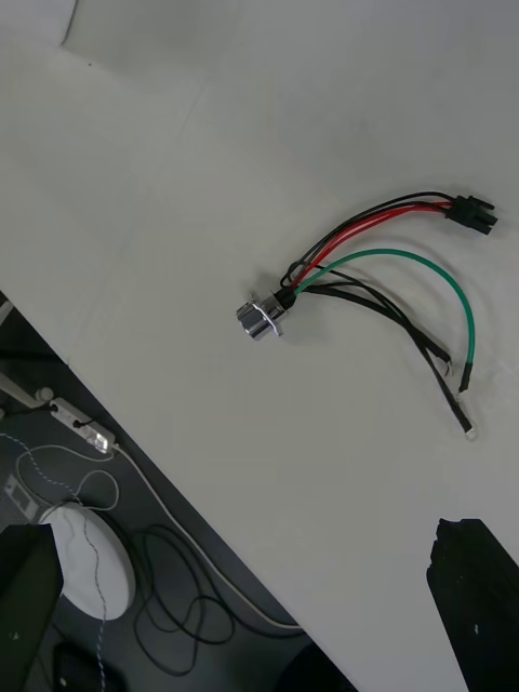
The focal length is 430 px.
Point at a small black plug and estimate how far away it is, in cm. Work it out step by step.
Pixel: (470, 212)
Endpoints: (452, 204), (495, 222)
Apparent size = sqrt((495 - 452)^2 + (222 - 204)^2) = 47 px
Physical size ≈ 2.5 cm
Distance from the camera = focal length * physical size / apparent size = 430 * 2.5 / 47 = 22.9 cm
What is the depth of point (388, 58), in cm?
24.4
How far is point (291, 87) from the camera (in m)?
0.271
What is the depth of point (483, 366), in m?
0.258
